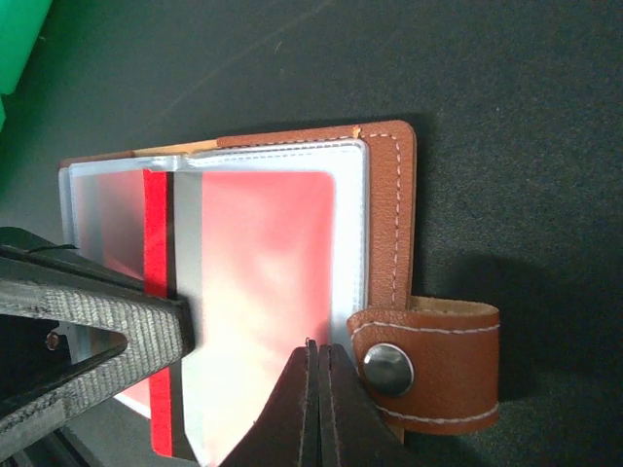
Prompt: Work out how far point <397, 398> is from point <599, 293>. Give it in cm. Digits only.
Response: 4.2

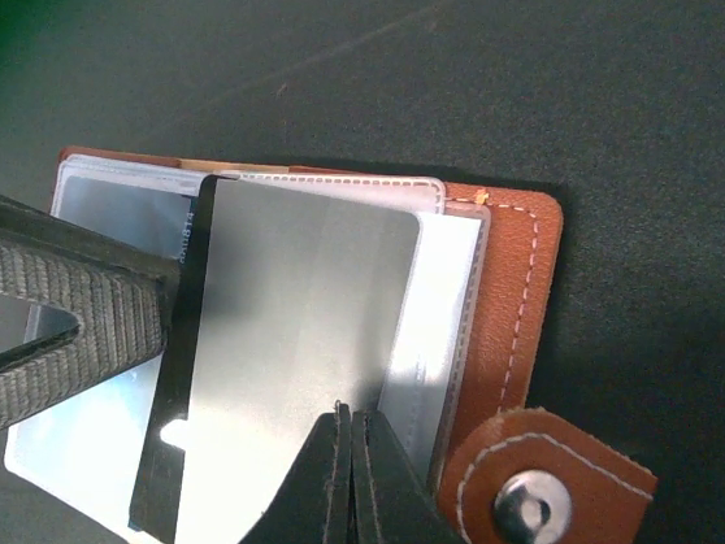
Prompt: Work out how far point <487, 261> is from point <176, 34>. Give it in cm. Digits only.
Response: 12.1

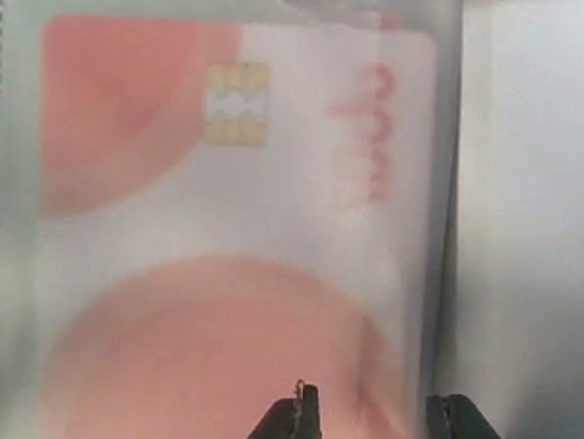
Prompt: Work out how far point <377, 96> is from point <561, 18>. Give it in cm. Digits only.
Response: 2.5

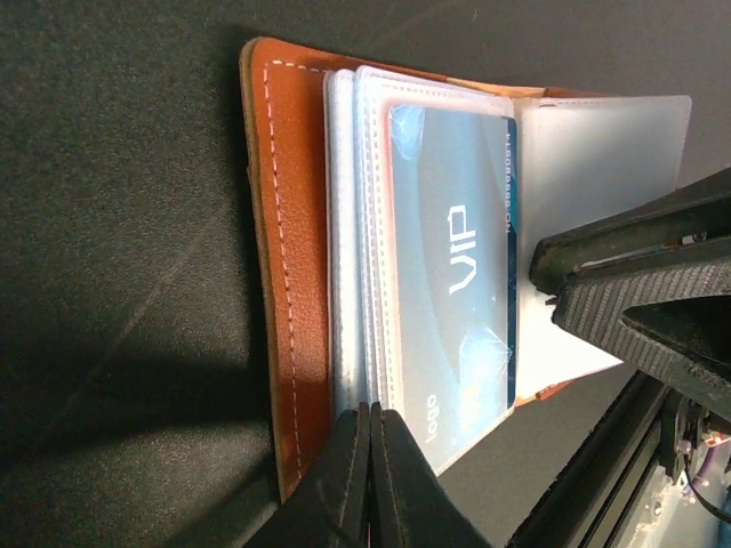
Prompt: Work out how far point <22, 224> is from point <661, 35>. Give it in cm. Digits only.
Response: 31.1

